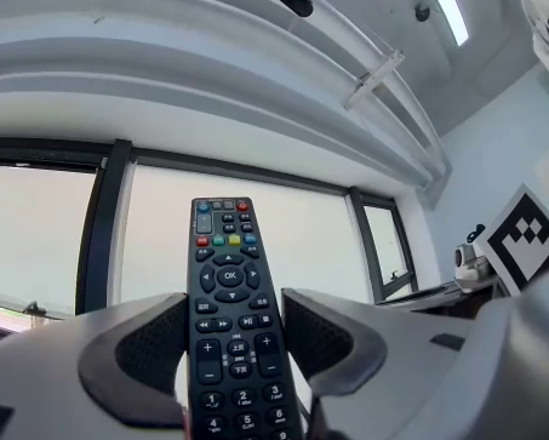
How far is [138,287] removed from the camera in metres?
0.558

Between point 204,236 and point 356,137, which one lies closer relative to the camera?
point 204,236

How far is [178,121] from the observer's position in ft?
1.937

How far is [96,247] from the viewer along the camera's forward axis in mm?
438

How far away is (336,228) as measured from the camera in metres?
1.348

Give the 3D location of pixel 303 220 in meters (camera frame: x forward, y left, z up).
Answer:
(1.178, -0.184, -0.001)

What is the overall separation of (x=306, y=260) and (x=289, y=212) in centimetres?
29.6

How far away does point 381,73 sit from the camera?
0.726 meters

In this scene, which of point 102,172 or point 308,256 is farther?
point 308,256

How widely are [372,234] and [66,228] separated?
2.035 metres

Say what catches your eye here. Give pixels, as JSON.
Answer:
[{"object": "window", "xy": [36, 247]}]

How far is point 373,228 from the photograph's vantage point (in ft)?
5.419

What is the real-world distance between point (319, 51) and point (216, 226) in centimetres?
92.4

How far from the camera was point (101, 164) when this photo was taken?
20.53 inches

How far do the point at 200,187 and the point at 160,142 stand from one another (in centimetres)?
29.1

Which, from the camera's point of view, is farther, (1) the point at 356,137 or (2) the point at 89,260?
(1) the point at 356,137

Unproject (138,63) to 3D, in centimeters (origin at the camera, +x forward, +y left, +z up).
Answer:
(46.7, 53.1, 65.9)

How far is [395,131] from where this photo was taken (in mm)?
1226
